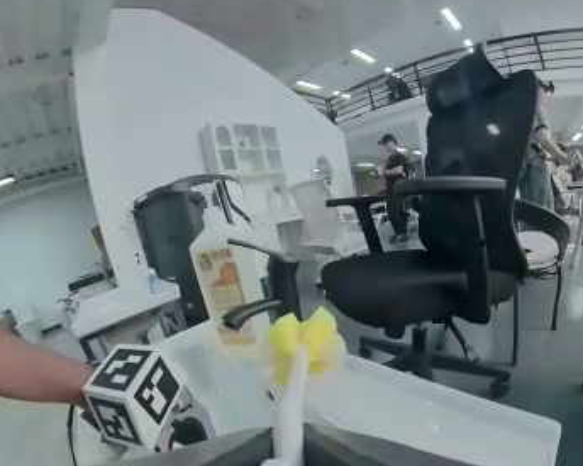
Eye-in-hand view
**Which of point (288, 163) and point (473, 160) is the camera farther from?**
point (288, 163)

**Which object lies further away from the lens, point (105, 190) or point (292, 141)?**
point (292, 141)

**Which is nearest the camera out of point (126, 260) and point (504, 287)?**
point (504, 287)

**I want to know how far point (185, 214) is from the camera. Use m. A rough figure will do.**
1.5 m

